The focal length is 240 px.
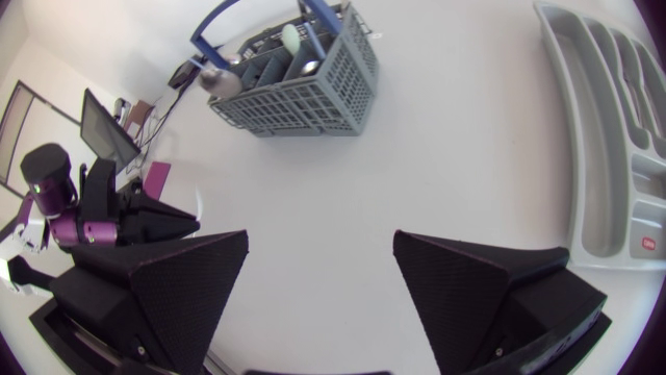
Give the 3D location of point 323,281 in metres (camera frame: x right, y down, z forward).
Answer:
(0.000, 0.122, 0.253)

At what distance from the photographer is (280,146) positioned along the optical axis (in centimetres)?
37.7

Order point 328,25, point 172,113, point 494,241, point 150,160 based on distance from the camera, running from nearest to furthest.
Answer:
1. point 494,241
2. point 328,25
3. point 150,160
4. point 172,113

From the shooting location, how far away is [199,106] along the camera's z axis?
0.670 meters

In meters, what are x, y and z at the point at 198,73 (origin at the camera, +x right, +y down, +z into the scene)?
(-0.549, -0.447, 0.864)

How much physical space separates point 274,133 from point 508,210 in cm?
35.4

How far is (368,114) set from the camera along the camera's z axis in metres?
0.310

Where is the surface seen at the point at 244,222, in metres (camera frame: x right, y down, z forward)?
(-0.125, 0.074, 0.354)

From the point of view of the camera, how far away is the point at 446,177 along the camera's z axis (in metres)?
0.227

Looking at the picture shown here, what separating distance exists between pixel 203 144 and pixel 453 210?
0.552 m

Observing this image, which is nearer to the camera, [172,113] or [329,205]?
[329,205]

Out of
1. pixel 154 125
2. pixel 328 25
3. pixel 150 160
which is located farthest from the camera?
pixel 154 125

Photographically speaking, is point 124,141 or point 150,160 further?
point 150,160

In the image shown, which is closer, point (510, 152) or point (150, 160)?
point (510, 152)

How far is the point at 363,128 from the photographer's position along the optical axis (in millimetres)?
305

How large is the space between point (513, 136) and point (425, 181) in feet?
0.395

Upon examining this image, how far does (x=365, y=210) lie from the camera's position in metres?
0.262

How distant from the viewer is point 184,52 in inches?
36.64

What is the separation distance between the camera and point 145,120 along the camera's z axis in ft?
4.106

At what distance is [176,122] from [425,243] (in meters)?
0.925

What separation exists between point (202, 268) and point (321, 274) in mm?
215

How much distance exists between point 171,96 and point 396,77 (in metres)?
1.177

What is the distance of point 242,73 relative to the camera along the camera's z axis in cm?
34.5
